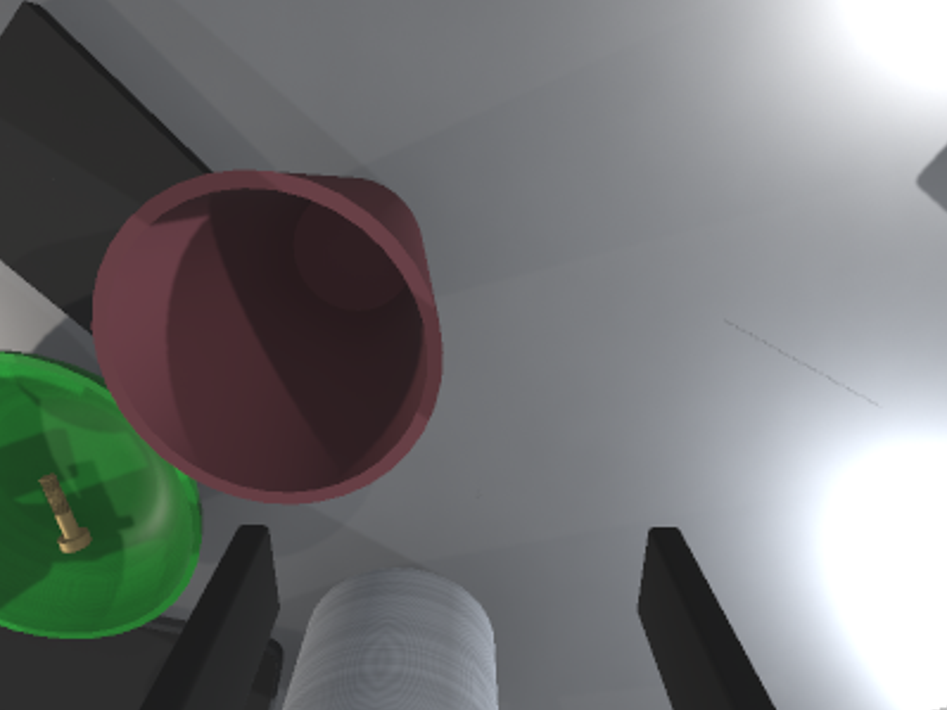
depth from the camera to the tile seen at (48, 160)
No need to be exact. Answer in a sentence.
It's about 210 mm away.

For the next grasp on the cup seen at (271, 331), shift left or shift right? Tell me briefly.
Hmm, left.

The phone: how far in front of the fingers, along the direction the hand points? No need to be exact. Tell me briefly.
Around 126 mm forward.

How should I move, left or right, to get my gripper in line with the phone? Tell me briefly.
Left, judging by the image.

